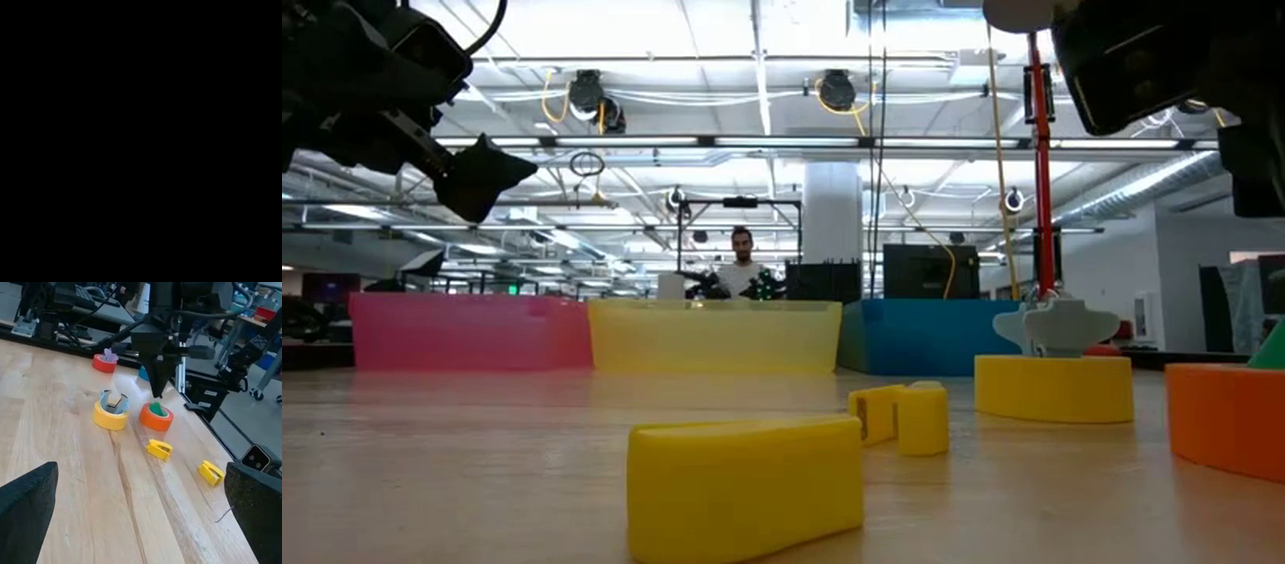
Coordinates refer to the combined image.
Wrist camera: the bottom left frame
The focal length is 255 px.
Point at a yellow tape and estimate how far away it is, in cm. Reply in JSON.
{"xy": [111, 418], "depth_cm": 41.7}
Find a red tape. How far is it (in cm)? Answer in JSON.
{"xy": [104, 360], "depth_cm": 65.1}
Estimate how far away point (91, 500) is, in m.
0.289
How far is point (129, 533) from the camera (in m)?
0.267
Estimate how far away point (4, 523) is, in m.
0.066
